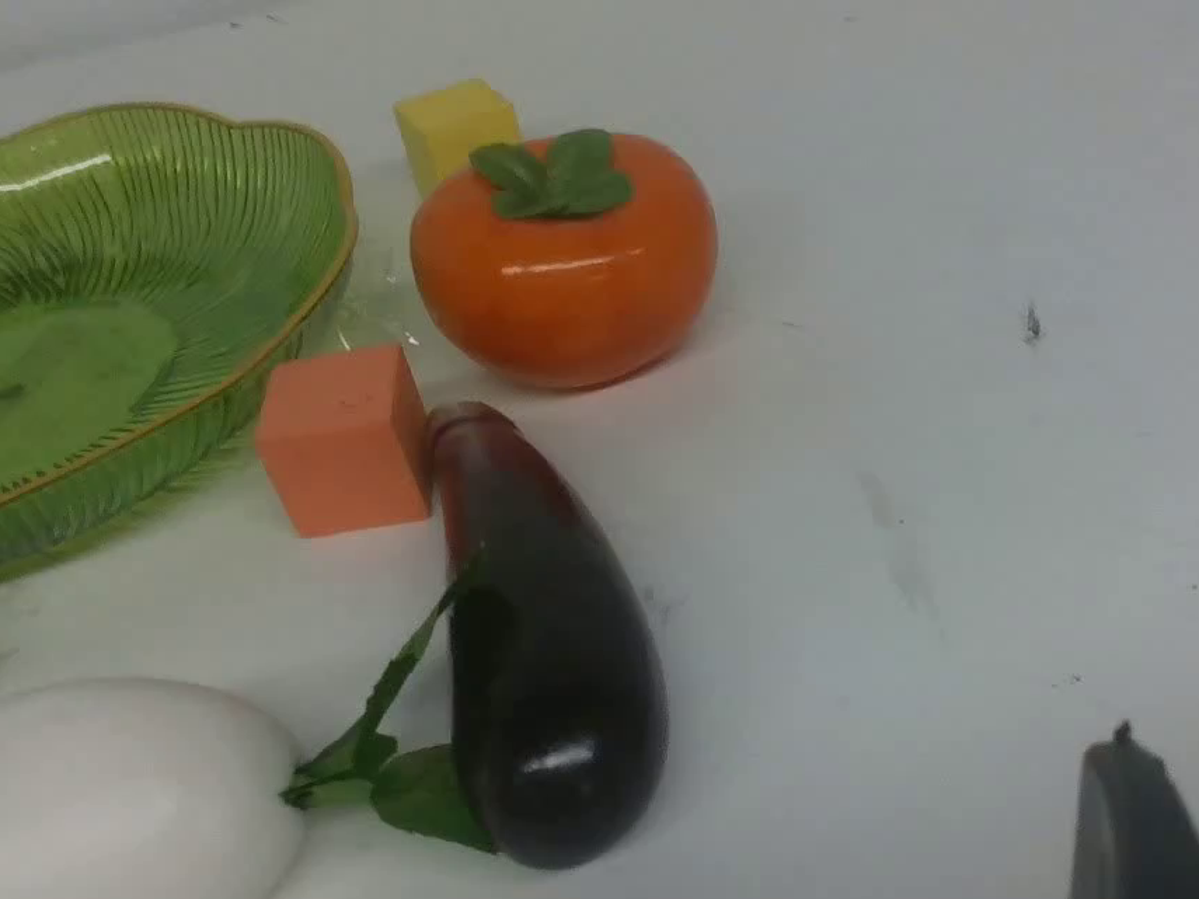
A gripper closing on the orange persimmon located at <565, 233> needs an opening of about 3.3 in.
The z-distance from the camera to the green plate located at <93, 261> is 18.1 in.
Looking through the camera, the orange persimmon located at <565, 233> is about 13.7 in away.
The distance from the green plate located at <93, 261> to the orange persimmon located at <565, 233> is 8.6 in.
